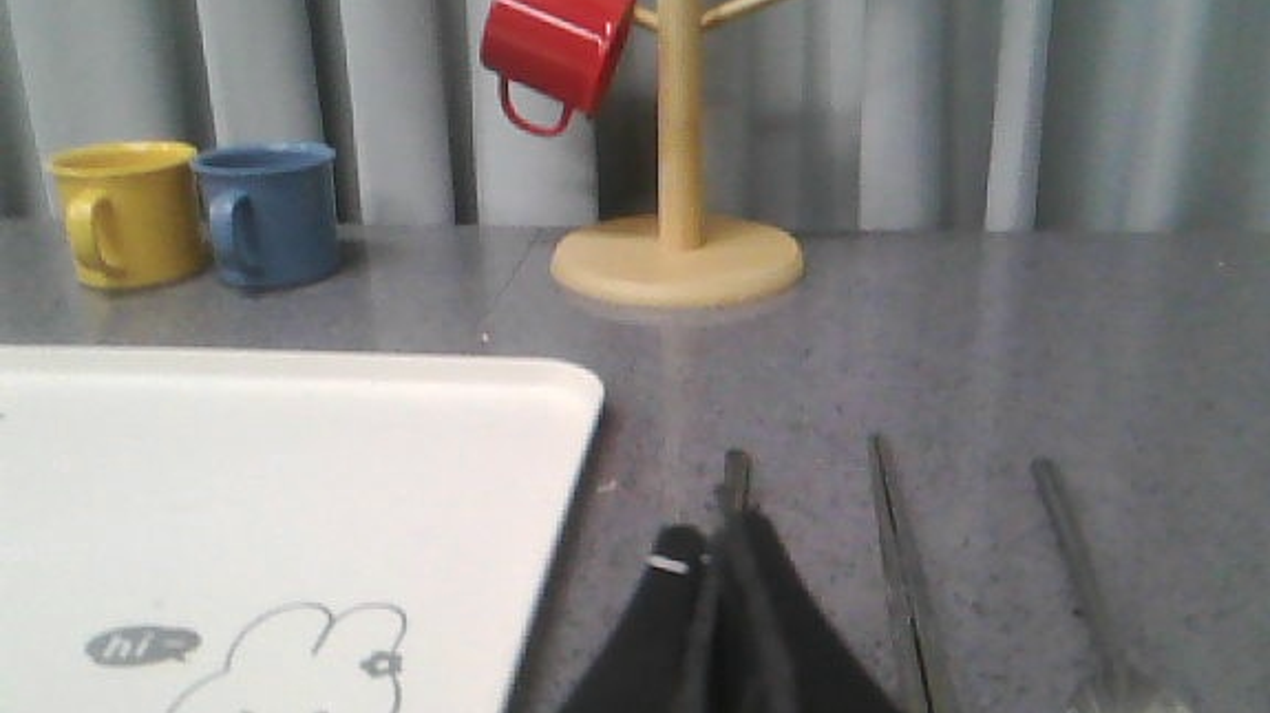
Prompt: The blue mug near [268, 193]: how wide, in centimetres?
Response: 6.8

